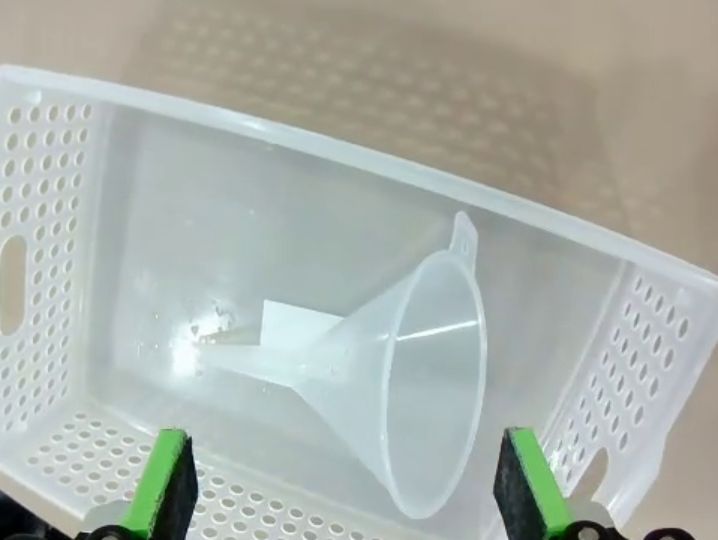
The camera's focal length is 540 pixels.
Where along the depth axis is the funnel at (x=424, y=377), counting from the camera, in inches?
10.0
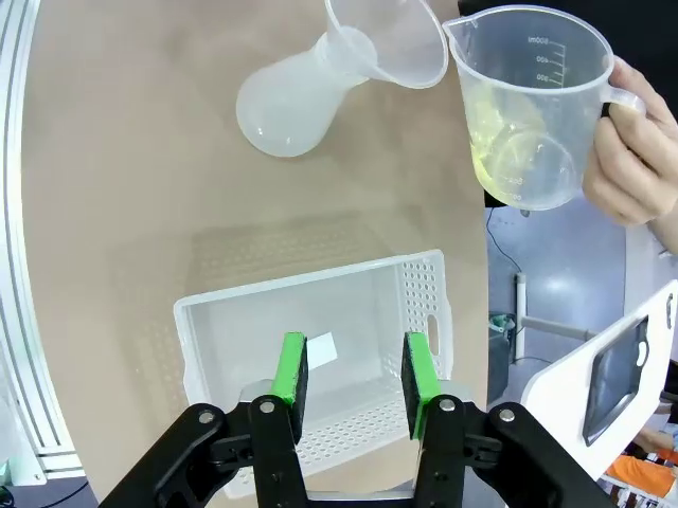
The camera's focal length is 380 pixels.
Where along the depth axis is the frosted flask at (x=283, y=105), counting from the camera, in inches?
12.2
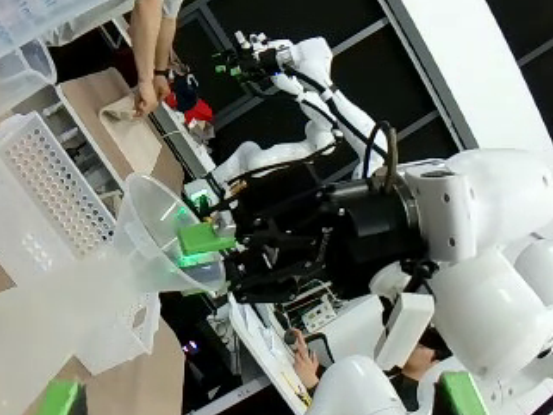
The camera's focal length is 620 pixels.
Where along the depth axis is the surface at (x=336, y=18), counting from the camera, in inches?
170.3
